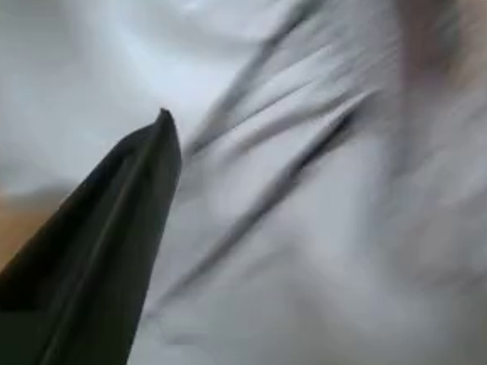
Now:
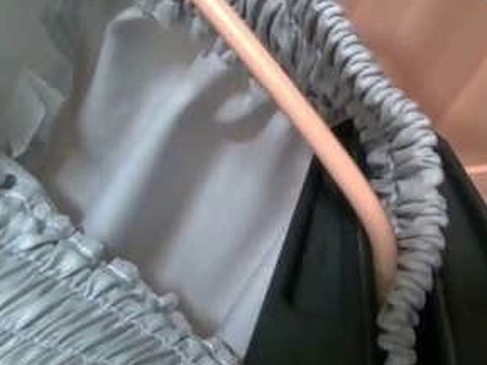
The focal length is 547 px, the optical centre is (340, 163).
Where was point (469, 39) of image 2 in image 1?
out of view
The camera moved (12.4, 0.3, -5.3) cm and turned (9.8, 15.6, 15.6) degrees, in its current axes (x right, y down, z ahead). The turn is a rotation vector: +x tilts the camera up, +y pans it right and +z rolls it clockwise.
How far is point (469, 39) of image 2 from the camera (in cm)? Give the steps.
Match in image 1: out of view, so can't triangulate
Depth by eye ≈ 53.7 cm
